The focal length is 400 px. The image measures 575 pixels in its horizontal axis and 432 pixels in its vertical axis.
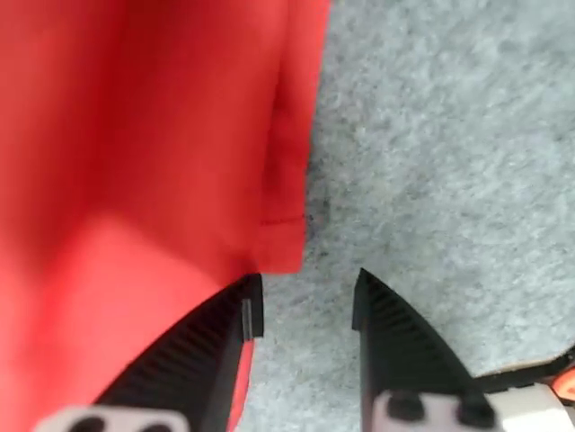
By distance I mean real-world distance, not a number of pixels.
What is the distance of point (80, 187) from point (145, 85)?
0.036m

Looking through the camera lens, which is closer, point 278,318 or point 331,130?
point 331,130

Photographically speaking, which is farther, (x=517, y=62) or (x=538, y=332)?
(x=538, y=332)

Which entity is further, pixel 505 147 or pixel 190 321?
pixel 505 147

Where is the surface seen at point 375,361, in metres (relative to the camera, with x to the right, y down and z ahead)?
(0.019, 0.032, 0.089)

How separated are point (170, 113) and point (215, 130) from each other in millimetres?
12

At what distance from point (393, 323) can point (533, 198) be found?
0.260ft

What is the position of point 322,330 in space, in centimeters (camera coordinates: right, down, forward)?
(1.5, 4.7, 16.6)

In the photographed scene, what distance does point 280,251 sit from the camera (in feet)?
0.454

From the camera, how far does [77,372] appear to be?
15.3 cm

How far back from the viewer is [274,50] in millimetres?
100

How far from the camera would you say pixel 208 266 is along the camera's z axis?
0.134 m

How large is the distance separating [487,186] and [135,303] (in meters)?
0.126

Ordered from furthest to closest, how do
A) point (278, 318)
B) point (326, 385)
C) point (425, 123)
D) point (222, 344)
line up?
point (326, 385), point (278, 318), point (425, 123), point (222, 344)

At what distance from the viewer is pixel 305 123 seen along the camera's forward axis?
0.375ft

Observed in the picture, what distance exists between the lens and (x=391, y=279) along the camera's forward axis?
0.155 meters

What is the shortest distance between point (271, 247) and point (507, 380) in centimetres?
15.3

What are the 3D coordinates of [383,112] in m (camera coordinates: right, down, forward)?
(0.028, -0.030, 0.117)

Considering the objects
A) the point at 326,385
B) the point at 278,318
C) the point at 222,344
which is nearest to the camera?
the point at 222,344

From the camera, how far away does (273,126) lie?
0.114 m

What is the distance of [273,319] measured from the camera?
159mm

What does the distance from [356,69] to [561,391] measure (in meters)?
0.208

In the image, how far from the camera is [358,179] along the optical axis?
128 millimetres
